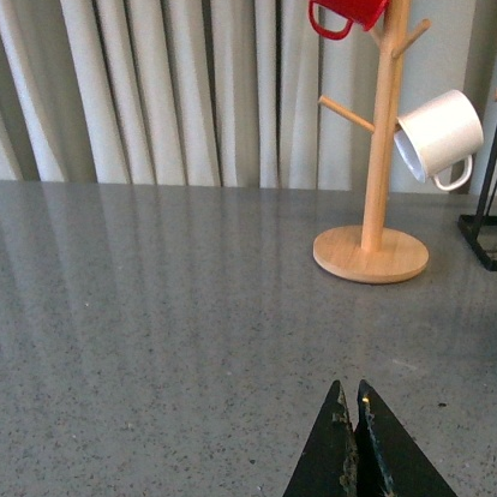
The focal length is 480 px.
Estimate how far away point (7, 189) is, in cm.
69.2
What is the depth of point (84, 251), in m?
0.533
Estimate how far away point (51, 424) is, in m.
0.311
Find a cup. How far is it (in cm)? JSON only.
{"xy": [439, 135], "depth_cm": 44.7}
